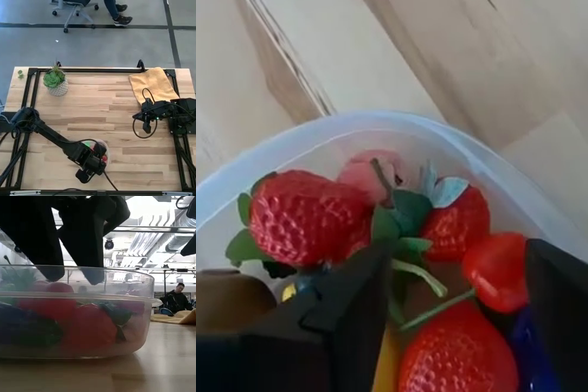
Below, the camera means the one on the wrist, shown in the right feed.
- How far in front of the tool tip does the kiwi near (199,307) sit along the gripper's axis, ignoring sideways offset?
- around 6 millimeters
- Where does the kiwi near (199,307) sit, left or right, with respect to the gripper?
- left
